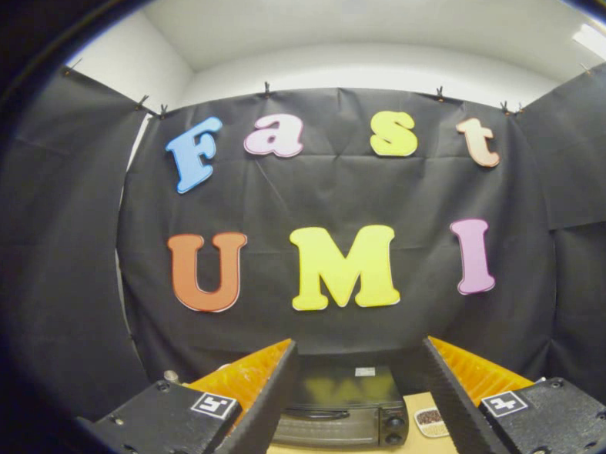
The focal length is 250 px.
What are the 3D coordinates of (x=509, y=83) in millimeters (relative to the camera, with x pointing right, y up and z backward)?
(1209, 1152, -884)

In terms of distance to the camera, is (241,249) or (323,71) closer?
(241,249)

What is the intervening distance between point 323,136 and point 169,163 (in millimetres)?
663

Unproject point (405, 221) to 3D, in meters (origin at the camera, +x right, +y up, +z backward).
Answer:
(0.342, 0.023, -0.785)

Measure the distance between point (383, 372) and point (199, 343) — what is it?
0.619 m

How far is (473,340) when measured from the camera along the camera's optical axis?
24.40 inches

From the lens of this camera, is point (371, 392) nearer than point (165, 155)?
Yes

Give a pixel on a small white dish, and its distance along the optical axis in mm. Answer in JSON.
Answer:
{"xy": [431, 422], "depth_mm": 369}

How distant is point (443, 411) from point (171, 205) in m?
1.010

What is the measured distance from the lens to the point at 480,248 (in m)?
0.692

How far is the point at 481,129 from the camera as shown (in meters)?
0.827

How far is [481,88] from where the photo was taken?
3.016ft

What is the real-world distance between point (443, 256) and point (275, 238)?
22.26 inches

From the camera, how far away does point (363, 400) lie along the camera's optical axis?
14.11 inches

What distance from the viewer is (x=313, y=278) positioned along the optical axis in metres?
0.763

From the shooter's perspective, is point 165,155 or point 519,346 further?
point 165,155

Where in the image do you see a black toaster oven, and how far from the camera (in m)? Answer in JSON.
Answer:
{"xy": [339, 410], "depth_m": 0.332}

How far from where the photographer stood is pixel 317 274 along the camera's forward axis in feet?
2.512

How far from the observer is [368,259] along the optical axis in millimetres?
761
